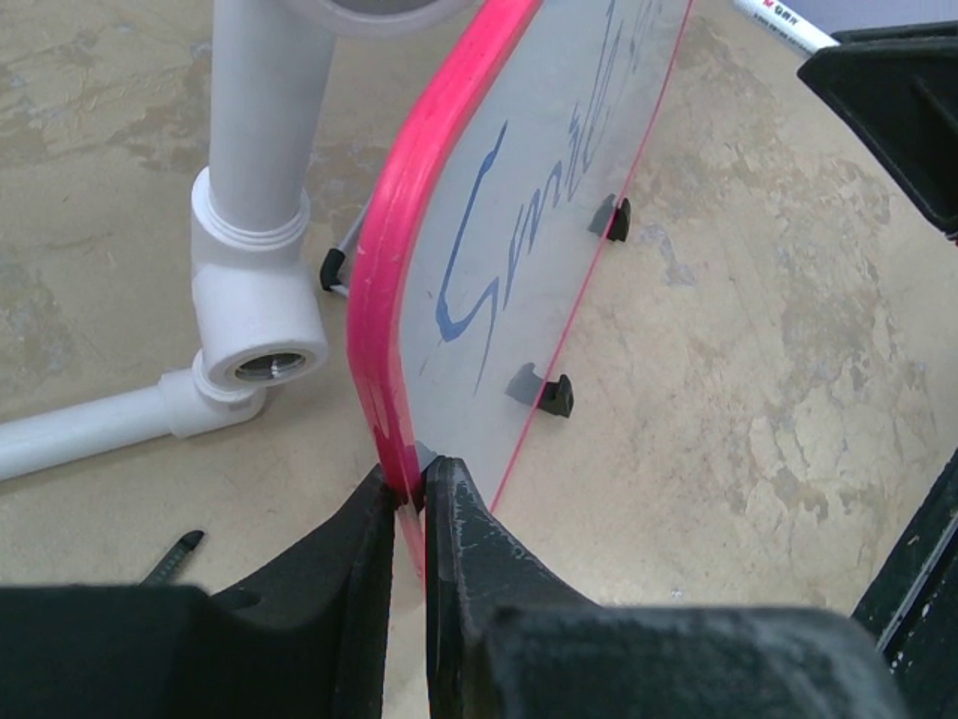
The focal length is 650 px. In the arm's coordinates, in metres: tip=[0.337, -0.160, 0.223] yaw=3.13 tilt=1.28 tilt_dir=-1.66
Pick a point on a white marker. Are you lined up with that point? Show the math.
White marker: pixel (801, 33)
Spot straight below the gripper: (421, 470)
Offset right in the image ≈ 0.137 m
Offset up in the image ≈ 0.173 m
Image right, in the arm's axes = (cos(yaw), sin(yaw)) = (cos(3.13), sin(3.13)) = (-1.000, 0.012)
Image up, in the arm's axes = (-sin(yaw), cos(yaw)) = (-0.012, -1.000)
Move = offset right × image right + offset up × image up = 0.137 × (-1.000, 0.012) + 0.173 × (-0.012, -1.000) = (-0.139, -0.171) m
Target = tip + move = (0.337, -0.160) + (-0.139, -0.171) = (0.198, -0.331) m
Distance to move = √((-0.139)² + (-0.171)²) = 0.220 m
Lined up (within 0.02 m)? 0.220 ≥ 0.02, so no
